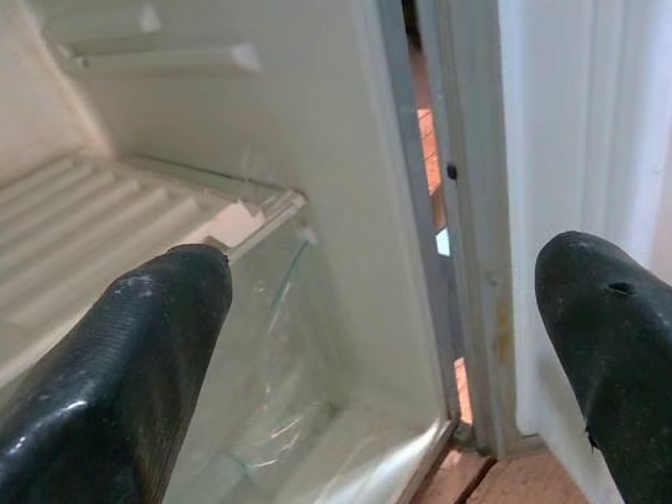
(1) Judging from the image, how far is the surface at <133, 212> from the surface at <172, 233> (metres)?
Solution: about 0.056 metres
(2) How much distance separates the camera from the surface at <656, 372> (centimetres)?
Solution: about 6.4 centimetres
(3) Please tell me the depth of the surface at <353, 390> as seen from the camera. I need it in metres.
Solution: about 0.440 metres
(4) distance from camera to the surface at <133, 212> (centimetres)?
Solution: about 34.5 centimetres
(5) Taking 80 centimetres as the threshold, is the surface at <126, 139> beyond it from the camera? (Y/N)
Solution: N
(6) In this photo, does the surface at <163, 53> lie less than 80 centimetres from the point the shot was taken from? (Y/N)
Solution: Y
